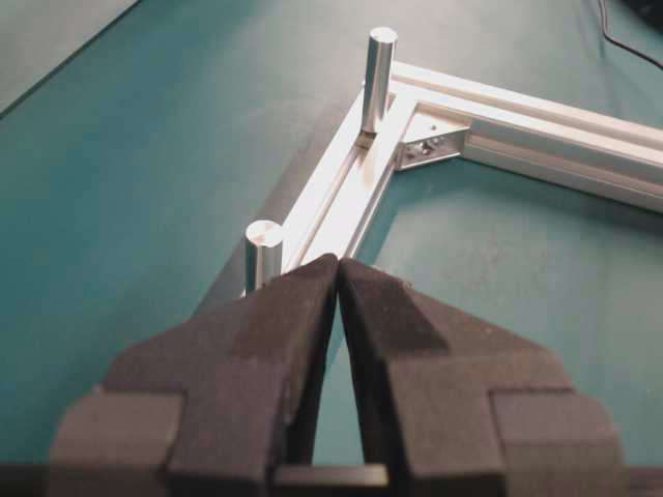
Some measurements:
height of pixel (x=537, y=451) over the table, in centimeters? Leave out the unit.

18.1

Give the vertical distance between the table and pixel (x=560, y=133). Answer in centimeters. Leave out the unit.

3.1

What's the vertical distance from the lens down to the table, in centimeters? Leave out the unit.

23.3

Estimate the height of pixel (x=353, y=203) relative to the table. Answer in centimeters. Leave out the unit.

2.4

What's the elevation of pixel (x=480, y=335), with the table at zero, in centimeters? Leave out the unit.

17.2

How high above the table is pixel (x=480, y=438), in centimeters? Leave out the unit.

18.0

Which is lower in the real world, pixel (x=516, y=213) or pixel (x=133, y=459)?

pixel (x=516, y=213)

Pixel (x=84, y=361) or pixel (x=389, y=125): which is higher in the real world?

pixel (x=389, y=125)

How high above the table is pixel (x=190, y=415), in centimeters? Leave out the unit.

17.7

